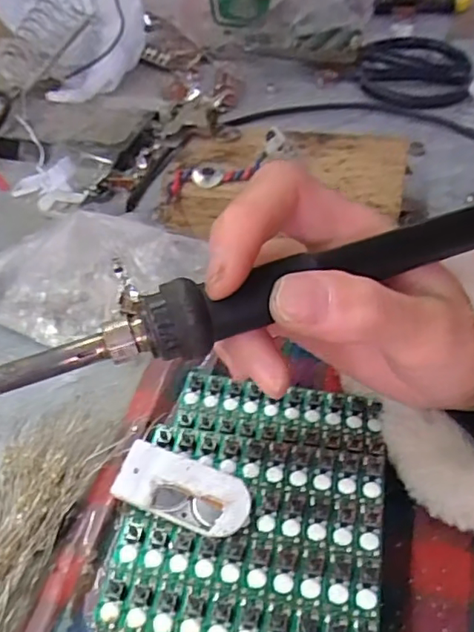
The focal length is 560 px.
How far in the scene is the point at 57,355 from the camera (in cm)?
16.0

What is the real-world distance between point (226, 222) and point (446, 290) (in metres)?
0.076

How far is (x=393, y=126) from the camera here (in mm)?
502

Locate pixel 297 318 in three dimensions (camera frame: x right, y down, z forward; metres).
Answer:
(0.016, 0.002, 0.159)

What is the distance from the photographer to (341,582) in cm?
18.3

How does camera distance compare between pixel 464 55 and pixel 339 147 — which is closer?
pixel 339 147

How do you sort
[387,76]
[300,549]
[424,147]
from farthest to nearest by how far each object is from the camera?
1. [387,76]
2. [424,147]
3. [300,549]

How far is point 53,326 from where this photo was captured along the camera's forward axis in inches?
12.58

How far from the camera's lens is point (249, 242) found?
161 millimetres

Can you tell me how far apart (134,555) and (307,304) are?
4.35 inches

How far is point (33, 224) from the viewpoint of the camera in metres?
0.404

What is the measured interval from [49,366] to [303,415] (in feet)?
0.435

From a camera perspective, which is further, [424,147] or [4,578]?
[424,147]

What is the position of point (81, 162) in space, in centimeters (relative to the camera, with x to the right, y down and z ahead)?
(-12.1, -11.4, 45.7)

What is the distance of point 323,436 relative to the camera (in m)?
0.247

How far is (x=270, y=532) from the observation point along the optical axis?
7.81 inches

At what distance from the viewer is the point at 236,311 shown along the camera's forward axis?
0.168 meters

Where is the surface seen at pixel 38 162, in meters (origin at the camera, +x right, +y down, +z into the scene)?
(-0.153, -0.113, 0.453)

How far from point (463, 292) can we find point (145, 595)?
0.146 metres

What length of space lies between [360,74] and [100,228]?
0.351 metres

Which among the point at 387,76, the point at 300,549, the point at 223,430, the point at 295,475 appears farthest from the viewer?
the point at 387,76

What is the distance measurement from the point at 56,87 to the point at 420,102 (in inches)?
12.29

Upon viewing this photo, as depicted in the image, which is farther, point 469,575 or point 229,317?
point 469,575
